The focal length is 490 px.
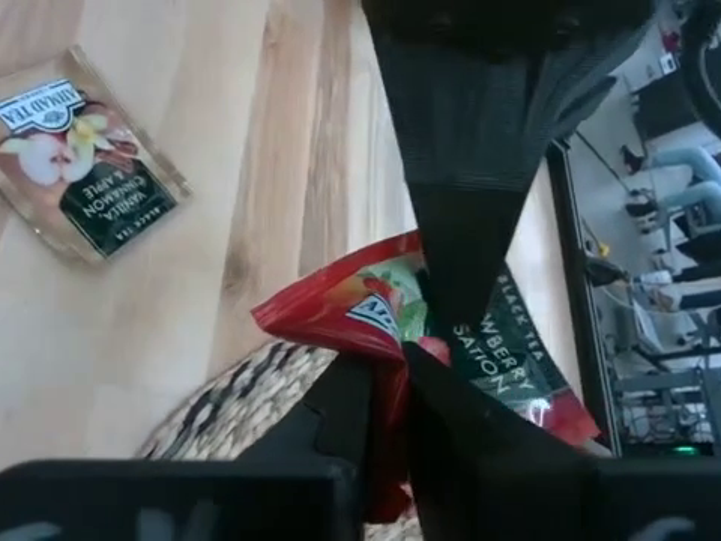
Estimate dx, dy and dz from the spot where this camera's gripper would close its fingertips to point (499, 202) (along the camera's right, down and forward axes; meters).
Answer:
(0.028, -0.035, 0.005)

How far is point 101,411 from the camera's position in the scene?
169 mm

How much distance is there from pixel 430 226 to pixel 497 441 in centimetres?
6.5

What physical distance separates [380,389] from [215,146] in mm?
189

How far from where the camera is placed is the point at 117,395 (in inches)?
6.87

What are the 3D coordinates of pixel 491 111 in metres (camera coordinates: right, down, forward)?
(0.030, -0.036, 0.112)

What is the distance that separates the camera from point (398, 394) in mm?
91

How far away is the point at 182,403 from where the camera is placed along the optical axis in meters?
0.191

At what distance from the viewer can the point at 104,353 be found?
0.574ft

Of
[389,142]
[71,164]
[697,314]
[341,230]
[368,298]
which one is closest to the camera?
[368,298]

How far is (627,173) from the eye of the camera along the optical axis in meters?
3.759

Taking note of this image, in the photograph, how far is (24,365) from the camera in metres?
0.155

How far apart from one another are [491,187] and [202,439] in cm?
14.8

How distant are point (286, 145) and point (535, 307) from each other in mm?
296

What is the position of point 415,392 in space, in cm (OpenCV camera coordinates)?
(0.9, 2.1, 8.5)

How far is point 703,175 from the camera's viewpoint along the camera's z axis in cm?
340.6

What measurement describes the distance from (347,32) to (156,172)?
0.699ft

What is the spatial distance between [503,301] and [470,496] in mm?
71

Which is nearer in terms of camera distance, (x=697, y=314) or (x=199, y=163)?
(x=199, y=163)

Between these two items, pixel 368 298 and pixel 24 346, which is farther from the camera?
pixel 24 346

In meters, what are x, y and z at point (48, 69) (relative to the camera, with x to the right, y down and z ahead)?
(-0.126, -0.081, 0.189)

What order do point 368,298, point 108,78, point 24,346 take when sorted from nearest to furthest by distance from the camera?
1. point 368,298
2. point 24,346
3. point 108,78

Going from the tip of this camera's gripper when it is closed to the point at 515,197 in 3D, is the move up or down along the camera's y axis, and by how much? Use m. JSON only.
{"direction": "up", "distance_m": 0.036}

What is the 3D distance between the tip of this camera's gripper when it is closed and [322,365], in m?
0.143

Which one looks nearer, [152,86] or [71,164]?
[71,164]

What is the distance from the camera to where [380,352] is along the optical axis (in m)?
0.093

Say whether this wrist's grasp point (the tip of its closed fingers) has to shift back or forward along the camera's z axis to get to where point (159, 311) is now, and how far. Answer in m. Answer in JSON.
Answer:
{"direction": "forward", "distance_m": 0.086}
